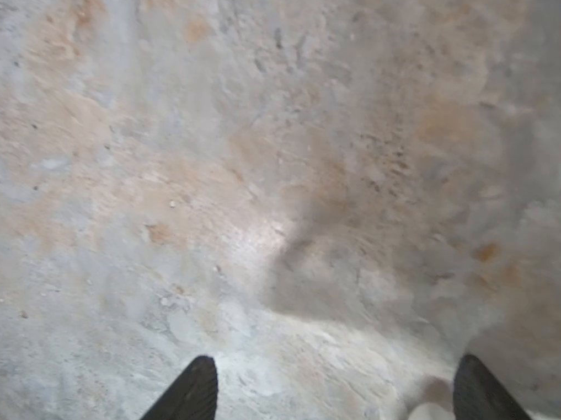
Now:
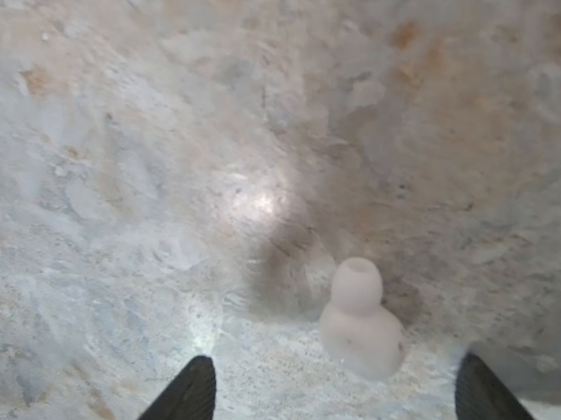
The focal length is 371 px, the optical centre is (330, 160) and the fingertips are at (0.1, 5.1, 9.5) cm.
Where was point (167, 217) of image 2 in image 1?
[257, 352]
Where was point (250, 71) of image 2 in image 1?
[348, 256]
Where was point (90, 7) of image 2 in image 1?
[215, 190]
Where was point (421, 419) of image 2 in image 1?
out of view
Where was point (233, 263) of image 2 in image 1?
[312, 397]
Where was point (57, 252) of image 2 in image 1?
[150, 362]
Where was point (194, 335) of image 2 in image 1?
out of view
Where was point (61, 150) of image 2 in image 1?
[170, 286]
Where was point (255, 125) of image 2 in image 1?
[348, 296]
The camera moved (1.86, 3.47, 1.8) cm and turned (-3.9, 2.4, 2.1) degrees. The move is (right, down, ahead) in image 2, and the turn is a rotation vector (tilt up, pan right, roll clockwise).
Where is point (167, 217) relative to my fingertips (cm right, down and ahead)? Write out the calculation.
Match in image 1: (257, 352)
Lens distortion: small, but non-square pixels can throw off triangulation
Depth ≈ 10.2 cm
Right of the camera = (x − centre x) × depth ÷ focal length = (167 − 330) × 10.2 ÷ 371 = -4.5 cm
Down from the camera = (y − centre y) × depth ÷ focal length = (217 − 160) × 10.2 ÷ 371 = 1.6 cm
From the fingertips = (right, down, depth) − fingertips = (-4.5, 1.6, 10.2) − (0.1, 5.1, 9.5) = (-4.6, -3.5, 0.7) cm
Between the fingers? no
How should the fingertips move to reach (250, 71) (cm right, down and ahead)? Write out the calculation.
Match in image 1: (348, 256)
Lens distortion: small, but non-square pixels can throw off triangulation
Depth ≈ 8.1 cm
Right of the camera = (x − centre x) × depth ÷ focal length = (250 − 330) × 8.1 ÷ 371 = -1.7 cm
Down from the camera = (y − centre y) × depth ÷ focal length = (71 − 160) × 8.1 ÷ 371 = -1.9 cm
From the fingertips = (right, down, depth) − fingertips = (-1.7, -1.9, 8.1) − (0.1, 5.1, 9.5) = (-1.8, -7.0, -1.4) cm
Between the fingers? no
